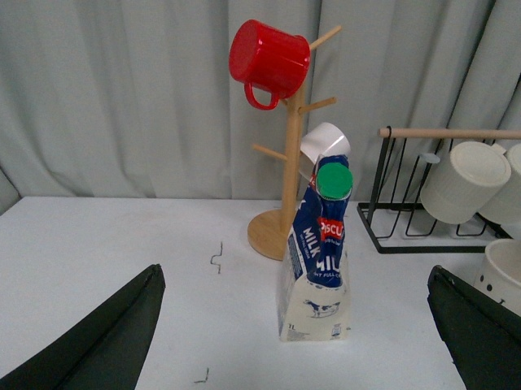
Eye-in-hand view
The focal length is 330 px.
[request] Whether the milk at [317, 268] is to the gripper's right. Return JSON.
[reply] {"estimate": true}
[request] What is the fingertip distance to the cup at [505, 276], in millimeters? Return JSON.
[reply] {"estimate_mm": 348}
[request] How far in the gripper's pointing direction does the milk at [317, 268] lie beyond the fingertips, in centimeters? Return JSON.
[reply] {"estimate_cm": 11.8}
